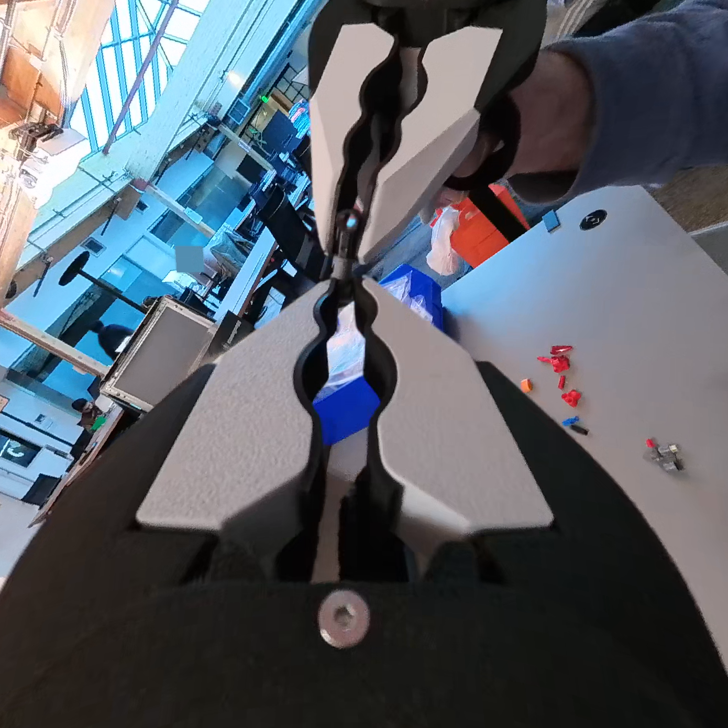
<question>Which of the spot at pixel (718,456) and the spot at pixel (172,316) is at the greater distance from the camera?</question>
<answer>spot at pixel (172,316)</answer>
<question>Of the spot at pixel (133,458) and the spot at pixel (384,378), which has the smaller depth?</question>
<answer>spot at pixel (133,458)</answer>
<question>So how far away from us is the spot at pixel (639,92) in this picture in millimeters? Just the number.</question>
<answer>233</answer>
